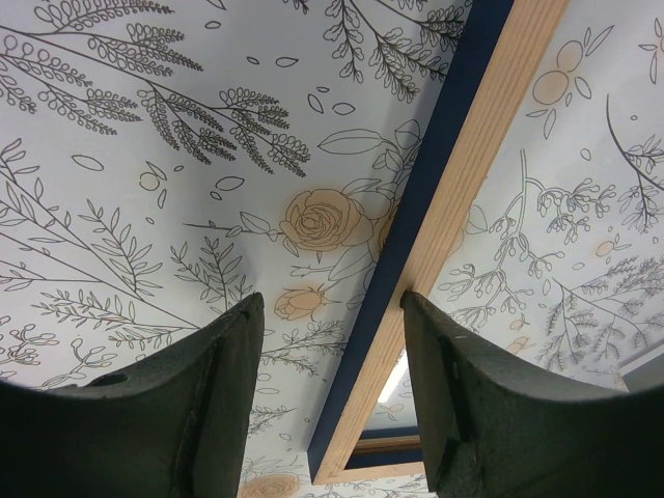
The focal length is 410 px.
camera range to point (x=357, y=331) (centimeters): 18
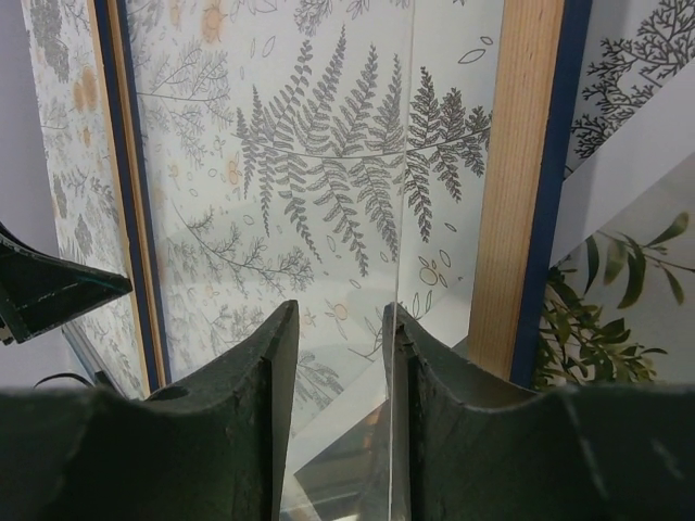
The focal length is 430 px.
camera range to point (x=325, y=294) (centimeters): 21
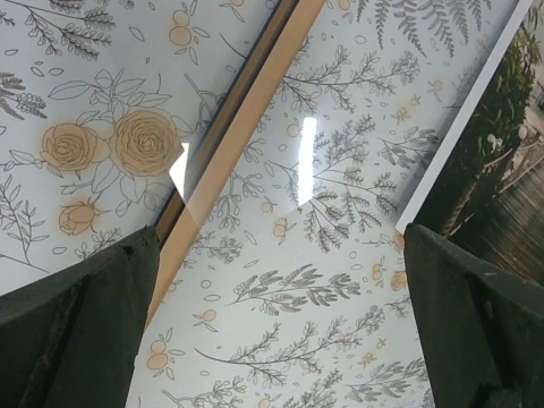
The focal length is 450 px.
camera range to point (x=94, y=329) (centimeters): 10
